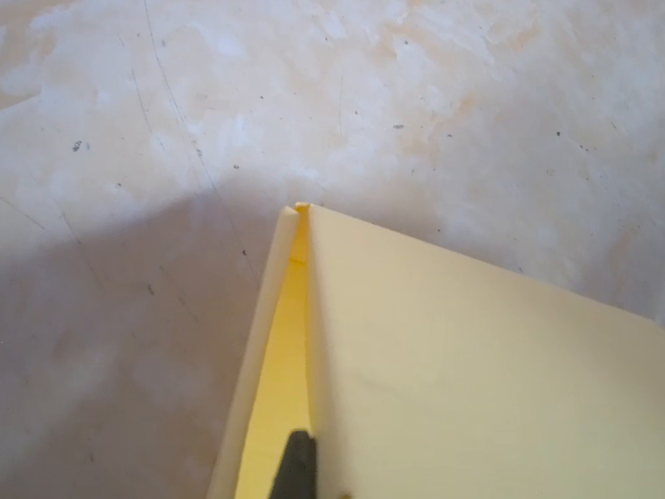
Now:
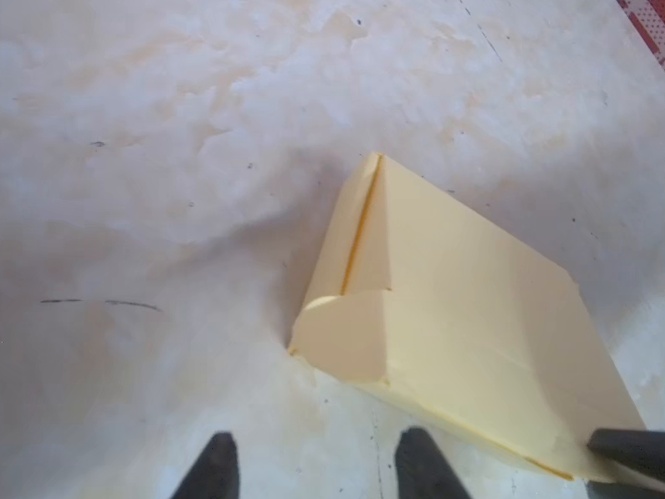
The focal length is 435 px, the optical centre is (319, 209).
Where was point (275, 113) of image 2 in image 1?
[116, 57]
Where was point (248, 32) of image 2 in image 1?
out of view
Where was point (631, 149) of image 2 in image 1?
[615, 31]
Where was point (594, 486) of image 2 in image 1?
out of view
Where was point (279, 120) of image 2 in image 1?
[124, 65]
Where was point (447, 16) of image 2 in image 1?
out of view
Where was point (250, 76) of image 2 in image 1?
[66, 4]
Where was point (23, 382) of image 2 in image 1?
out of view
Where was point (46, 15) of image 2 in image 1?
out of view
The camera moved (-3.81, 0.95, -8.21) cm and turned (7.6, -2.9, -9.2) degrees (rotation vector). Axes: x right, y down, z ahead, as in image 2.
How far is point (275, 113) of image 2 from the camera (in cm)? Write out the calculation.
Same point in image 1: (116, 57)
Lens distortion: small, but non-square pixels can throw off triangulation
Depth ≈ 27.0 cm
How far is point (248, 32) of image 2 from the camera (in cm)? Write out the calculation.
Same point in image 1: out of view, so can't triangulate
Depth ≈ 28.7 cm
